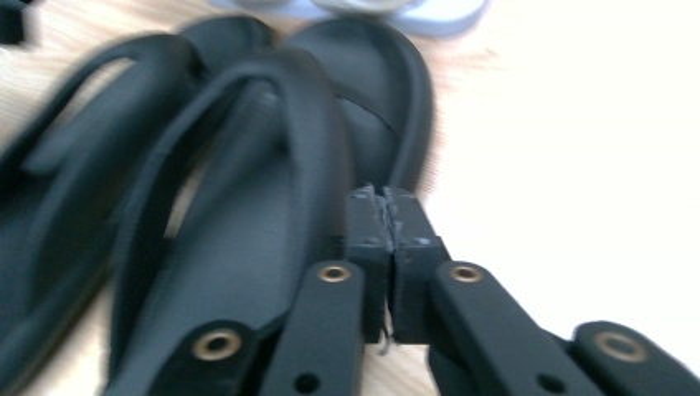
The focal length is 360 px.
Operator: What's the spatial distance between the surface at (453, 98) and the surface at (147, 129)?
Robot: 6.3 in
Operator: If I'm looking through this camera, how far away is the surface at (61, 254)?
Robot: 6.6 in
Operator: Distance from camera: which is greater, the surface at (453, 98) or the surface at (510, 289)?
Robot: The surface at (453, 98)
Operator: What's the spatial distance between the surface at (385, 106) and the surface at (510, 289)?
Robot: 3.9 in
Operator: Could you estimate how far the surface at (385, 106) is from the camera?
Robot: 7.0 in
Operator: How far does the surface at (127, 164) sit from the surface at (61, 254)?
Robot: 2.0 in
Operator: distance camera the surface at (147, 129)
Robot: 7.2 in
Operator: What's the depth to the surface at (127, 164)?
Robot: 7.1 in
